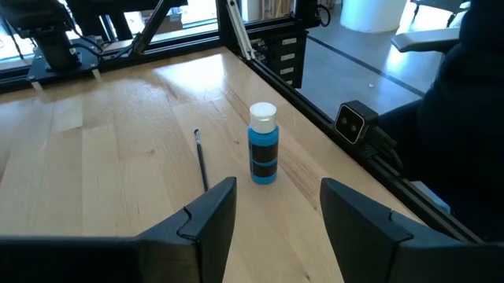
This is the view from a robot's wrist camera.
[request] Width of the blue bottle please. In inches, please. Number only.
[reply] 1.3
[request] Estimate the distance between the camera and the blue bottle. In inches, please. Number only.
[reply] 10.9
